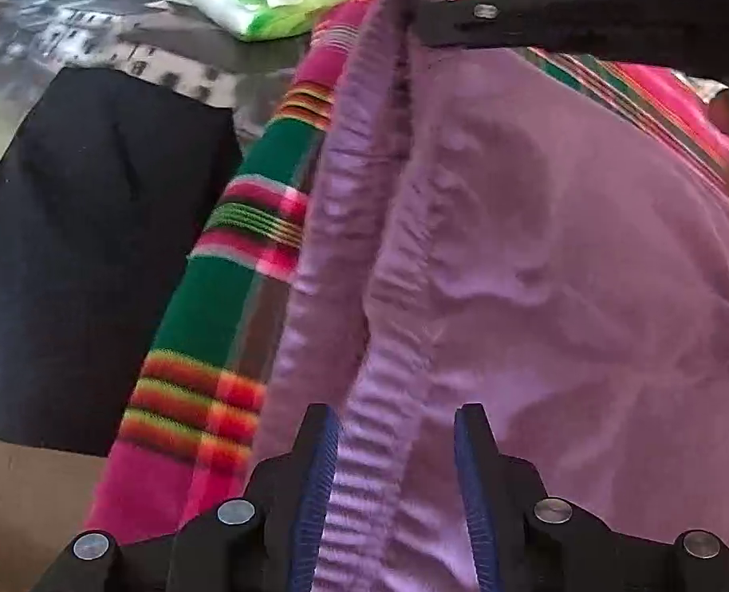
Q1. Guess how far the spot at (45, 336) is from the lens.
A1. 215 mm

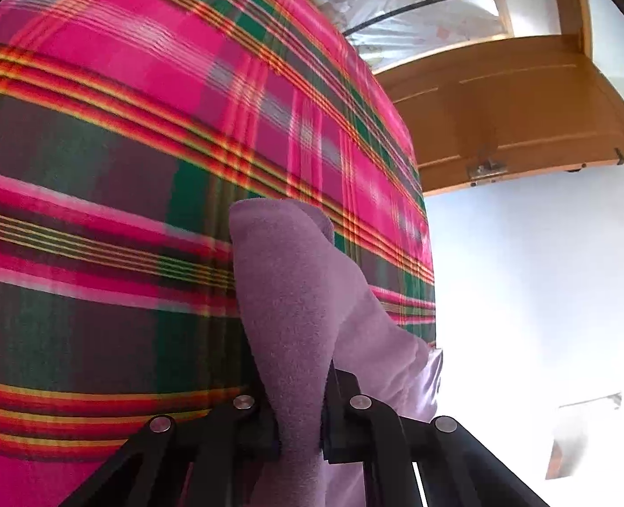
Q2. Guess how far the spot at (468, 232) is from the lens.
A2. 1200 mm

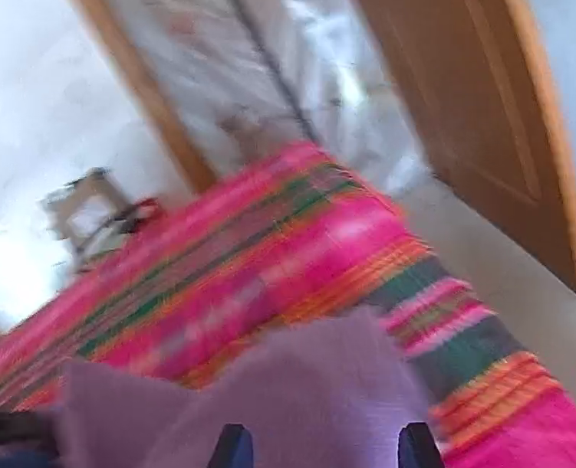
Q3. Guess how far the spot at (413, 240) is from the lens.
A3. 315 mm

